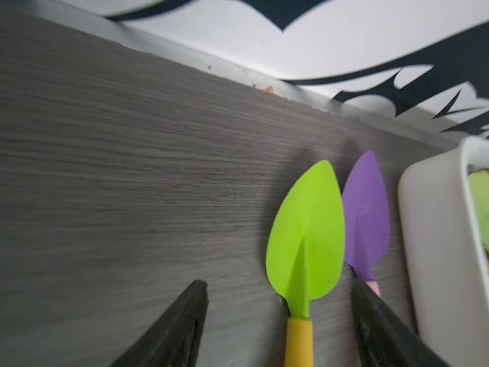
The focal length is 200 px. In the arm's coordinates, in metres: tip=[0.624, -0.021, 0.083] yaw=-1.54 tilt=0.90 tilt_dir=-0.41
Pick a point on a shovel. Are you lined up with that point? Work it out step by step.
Shovel: at (306, 240)
Going straight down, the gripper lands at: (239, 279)
Gap right in the picture: about 0.052 m
Gap up in the picture: about 0.024 m
Picture right, in the arm's axes = (cos(yaw), sin(yaw)) = (cos(-1.54), sin(-1.54)) = (0.031, -1.000)
Picture up, in the arm's axes = (-sin(yaw), cos(yaw)) = (1.000, 0.031)
Move = gap right * picture right + gap up * picture up = 0.052 * (0.031, -1.000) + 0.024 * (1.000, 0.031) = (0.026, -0.051) m
Target = tip + move = (0.624, -0.021) + (0.026, -0.051) = (0.650, -0.072) m
Length of the move = sqrt(0.026^2 + (-0.051)^2) = 0.057 m
Lined up (within 0.02 m)? 0.057 >= 0.02, so no
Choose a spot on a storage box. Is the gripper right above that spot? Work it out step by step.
Storage box: at (456, 312)
Going straight down, the gripper lands at: (239, 279)
Gap right in the picture: about 0.182 m
Gap up in the picture: about -0.031 m
Picture right, in the arm's axes = (cos(yaw), sin(yaw)) = (cos(-1.54), sin(-1.54)) = (0.031, -1.000)
Picture up, in the arm's axes = (-sin(yaw), cos(yaw)) = (1.000, 0.031)
Move = gap right * picture right + gap up * picture up = 0.182 * (0.031, -1.000) + (-0.031) * (1.000, 0.031) = (-0.025, -0.183) m
Target = tip + move = (0.624, -0.021) + (-0.025, -0.183) = (0.599, -0.204) m
Length of the move = sqrt((-0.025)^2 + (-0.183)^2) = 0.185 m
Lined up (within 0.02 m)? 0.185 >= 0.02, so no
